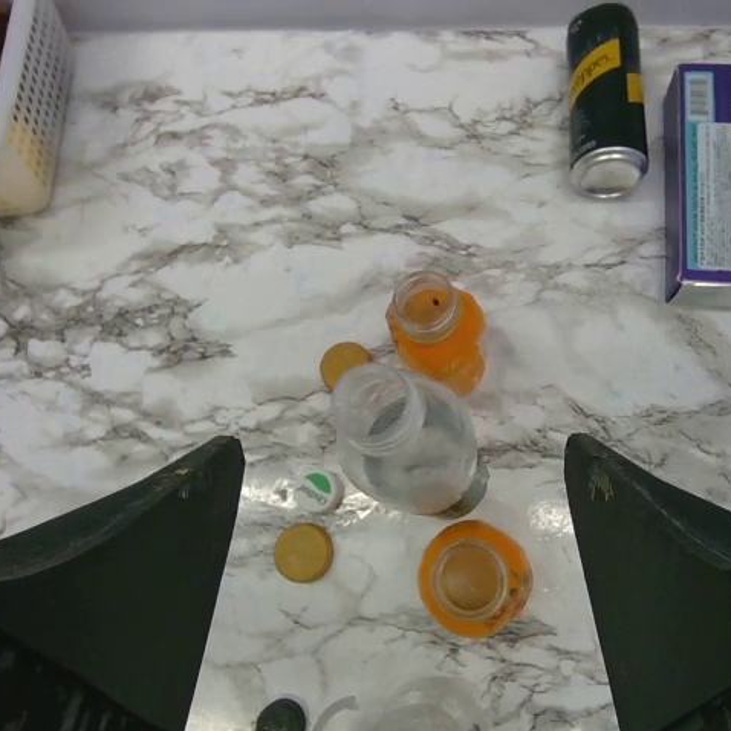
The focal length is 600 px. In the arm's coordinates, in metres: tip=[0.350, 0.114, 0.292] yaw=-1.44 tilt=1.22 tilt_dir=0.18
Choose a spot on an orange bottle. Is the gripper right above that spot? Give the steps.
Orange bottle: at (474, 569)
Spot straight below the gripper: (457, 525)
Gap right in the picture ≈ 0.009 m
Gap up in the picture ≈ -0.023 m
Picture right, in the arm's axes = (cos(yaw), sin(yaw)) = (cos(-1.44), sin(-1.44)) = (0.130, -0.991)
Picture up, in the arm's axes = (-sin(yaw), cos(yaw)) = (0.991, 0.130)
Move = gap right × picture right + gap up × picture up = 0.009 × (0.130, -0.991) + (-0.023) × (0.991, 0.130) = (-0.022, -0.012) m
Goal = tip + move = (0.350, 0.114) + (-0.022, -0.012) = (0.328, 0.102) m
Length of the move = √((-0.022)² + (-0.012)²) = 0.025 m
Lined up (within 0.02 m)? 0.025 ≥ 0.02, so no
